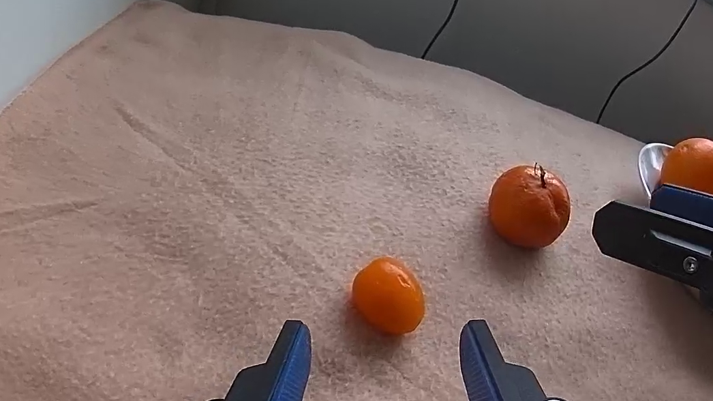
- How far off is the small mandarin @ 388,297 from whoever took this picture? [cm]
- 14.3cm
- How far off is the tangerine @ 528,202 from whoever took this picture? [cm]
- 18.5cm
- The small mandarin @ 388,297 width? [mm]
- 28mm
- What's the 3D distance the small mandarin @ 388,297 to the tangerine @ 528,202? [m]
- 0.084m
